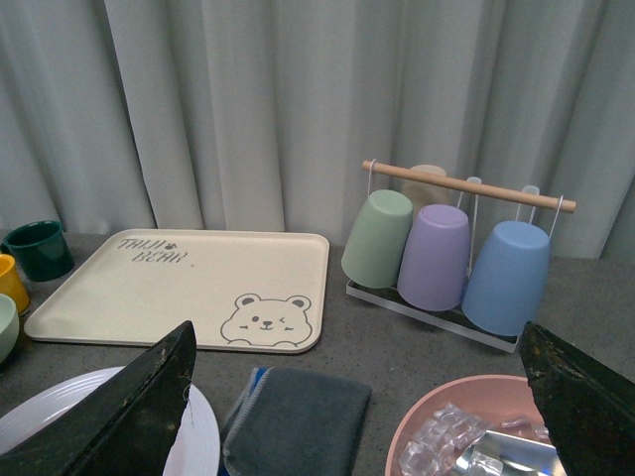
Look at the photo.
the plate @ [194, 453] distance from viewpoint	341 mm.
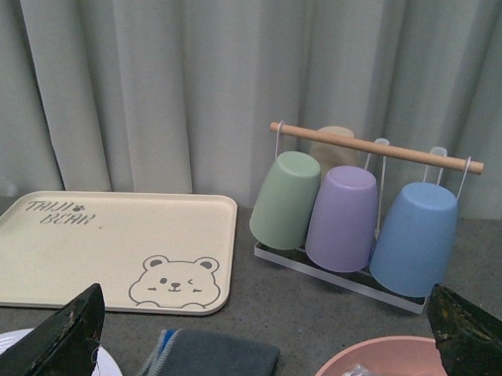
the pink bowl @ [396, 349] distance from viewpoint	316 mm.
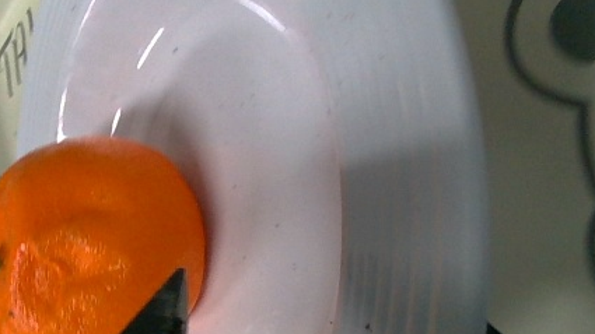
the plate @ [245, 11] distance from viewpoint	163 mm.
